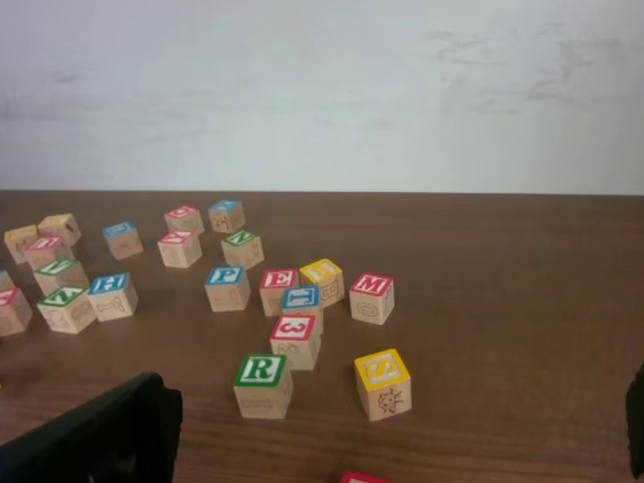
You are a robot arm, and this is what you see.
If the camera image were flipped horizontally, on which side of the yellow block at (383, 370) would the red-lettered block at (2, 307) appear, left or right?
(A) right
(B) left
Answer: A
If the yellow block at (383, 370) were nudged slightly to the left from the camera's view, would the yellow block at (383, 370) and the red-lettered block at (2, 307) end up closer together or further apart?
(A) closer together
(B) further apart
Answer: A
